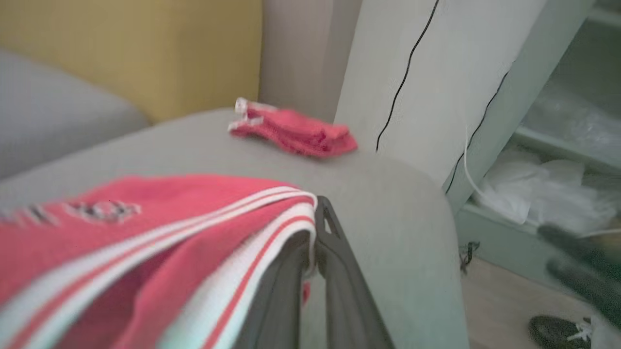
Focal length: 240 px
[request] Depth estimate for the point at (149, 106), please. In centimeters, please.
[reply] About 55.2 centimeters.
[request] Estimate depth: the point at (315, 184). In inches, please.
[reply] About 13.1 inches.
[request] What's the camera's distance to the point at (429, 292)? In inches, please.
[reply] About 9.0 inches.
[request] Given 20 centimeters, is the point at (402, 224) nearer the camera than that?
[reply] No.
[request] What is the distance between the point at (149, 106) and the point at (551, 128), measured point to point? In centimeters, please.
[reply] About 107.4 centimeters.
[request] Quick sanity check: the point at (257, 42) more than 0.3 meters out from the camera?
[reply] Yes.
